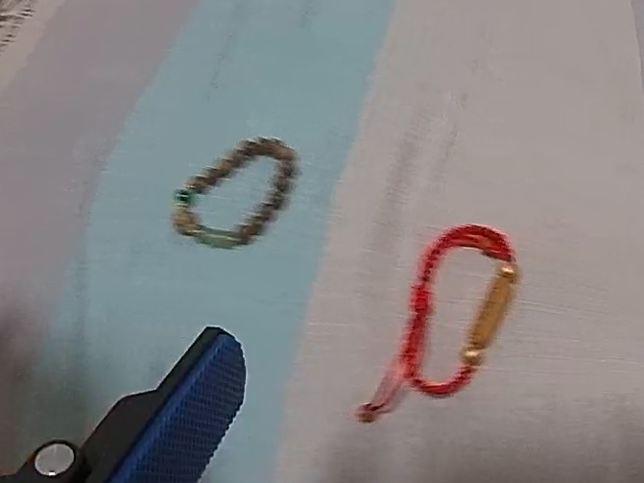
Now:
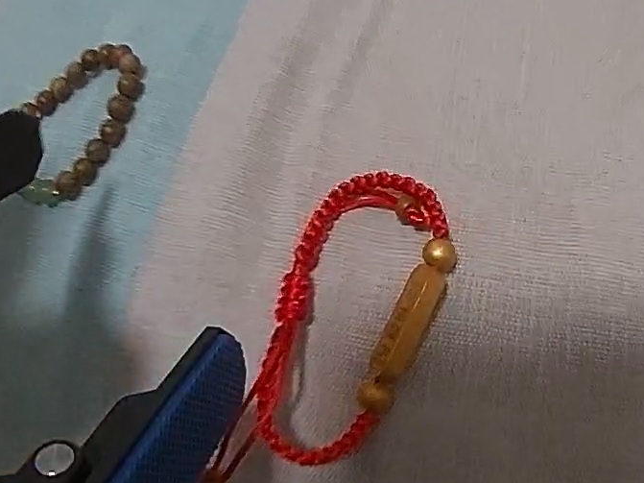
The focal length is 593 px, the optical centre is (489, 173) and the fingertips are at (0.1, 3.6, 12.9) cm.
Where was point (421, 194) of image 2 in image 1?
[496, 237]
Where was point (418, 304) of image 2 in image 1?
[498, 299]
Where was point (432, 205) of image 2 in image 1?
[503, 244]
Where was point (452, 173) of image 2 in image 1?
[514, 224]
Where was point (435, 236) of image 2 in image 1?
[505, 262]
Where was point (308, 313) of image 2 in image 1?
[428, 308]
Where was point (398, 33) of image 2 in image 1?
[472, 136]
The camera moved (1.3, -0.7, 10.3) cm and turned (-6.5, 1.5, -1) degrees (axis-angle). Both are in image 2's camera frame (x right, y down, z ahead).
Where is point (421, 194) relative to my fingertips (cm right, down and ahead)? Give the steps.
Match in image 1: (496, 237)
Lens distortion: small
Corrected for the turn = (496, 237) rotated by (6.5, -1.5, 1) degrees = (480, 169)
Disparity in x = 480 - 421 = 59 px
Pixels from centre = 480 - 489 = -9 px
Depth = (focal length * move right - pixels from centre * move ahead) / disparity = (593 * 1.3 - (-9) * 10.3) / 59 = (770.9 - (-92.7)) / 59 = 863.6 / 59 = 14.6 cm
Right of the camera = (x - centre x) * depth / focal length = (421 - 489) * 14.6 / 593 = -1.7 cm
Down from the camera = (y - centre y) * depth / focal length = (194 - 173) * 14.6 / 593 = 0.5 cm
From the fingertips = (right, down, depth) - fingertips = (-1.7, 0.5, 14.6) - (0.1, 3.6, 12.9) = (-1.8, -3.1, 1.7) cm
Between the fingers? no
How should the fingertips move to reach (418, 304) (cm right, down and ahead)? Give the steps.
Match in image 1: (498, 299)
Lens distortion: small
Corrected for the turn = (498, 299) rotated by (6.5, -1.5, 1) degrees = (481, 230)
Disparity in y = 230 - 304 = -74 px
Pixels from centre = 230 - 173 = 57 px
Depth = (focal length * move down - pixels from centre * move ahead) / disparity = (593 * (-0.7) - 57 * 10.3) / (-74) = (-415.1 - 587.1) / (-74) = -1002.2 / (-74) = 13.5 cm
Right of the camera = (x - centre x) * depth / focal length = (418 - 489) * 13.5 / 593 = -1.6 cm
Down from the camera = (y - centre y) * depth / focal length = (304 - 173) * 13.5 / 593 = 3.0 cm
From the fingertips = (right, down, depth) - fingertips = (-1.6, 3.0, 13.5) - (0.1, 3.6, 12.9) = (-1.7, -0.6, 0.6) cm
Between the fingers? maybe
